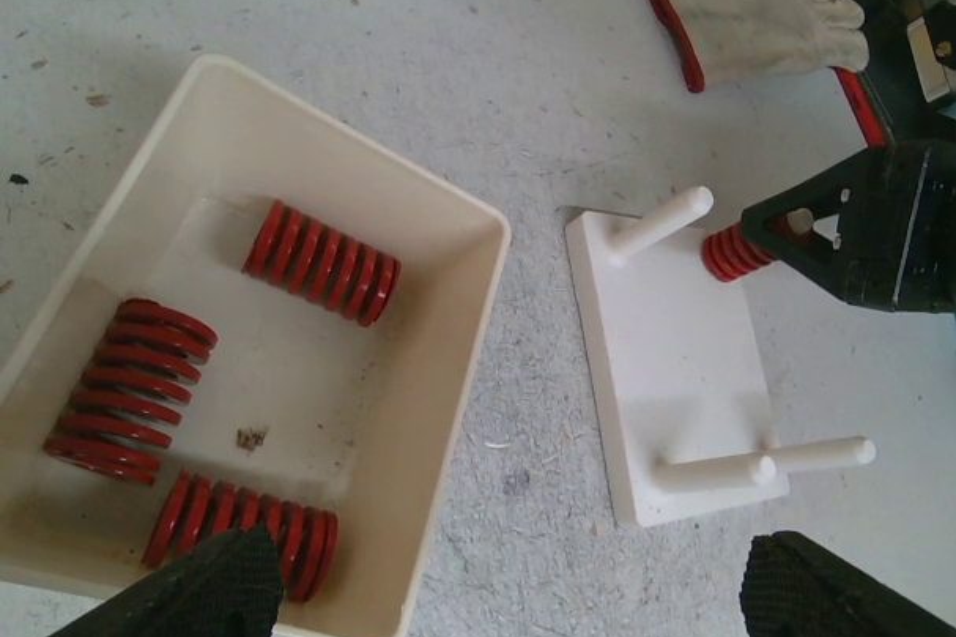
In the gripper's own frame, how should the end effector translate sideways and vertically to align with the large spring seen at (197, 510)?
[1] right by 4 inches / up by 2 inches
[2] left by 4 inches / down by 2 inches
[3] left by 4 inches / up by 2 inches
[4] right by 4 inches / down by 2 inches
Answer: 2
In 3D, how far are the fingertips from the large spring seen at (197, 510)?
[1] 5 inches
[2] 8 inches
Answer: 1
